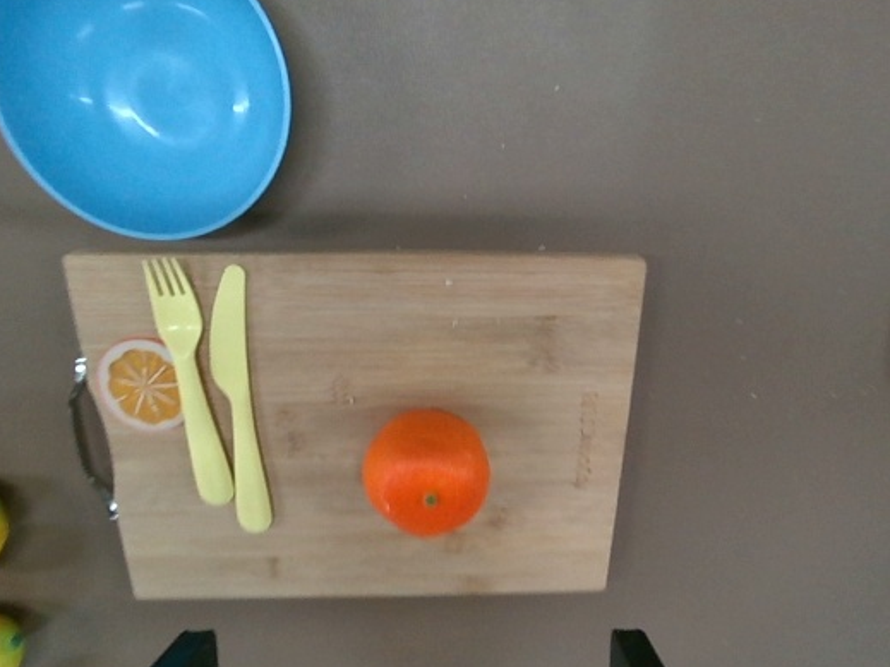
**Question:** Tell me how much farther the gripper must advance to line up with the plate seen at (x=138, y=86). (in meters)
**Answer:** 0.186 meters

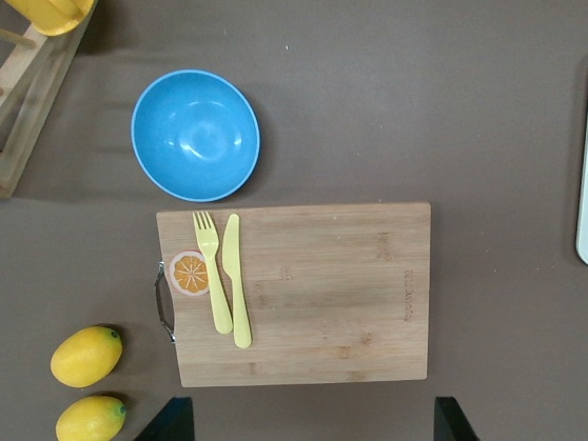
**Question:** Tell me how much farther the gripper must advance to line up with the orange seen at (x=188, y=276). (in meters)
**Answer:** 0.338 meters

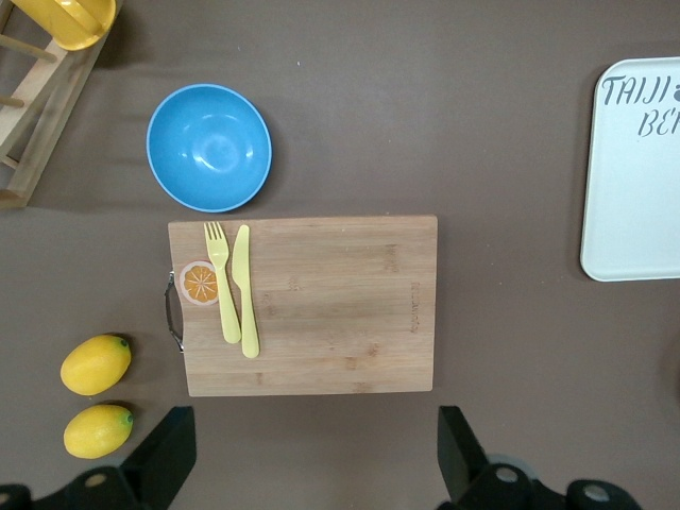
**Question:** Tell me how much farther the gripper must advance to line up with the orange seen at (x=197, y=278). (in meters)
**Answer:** 0.347 meters

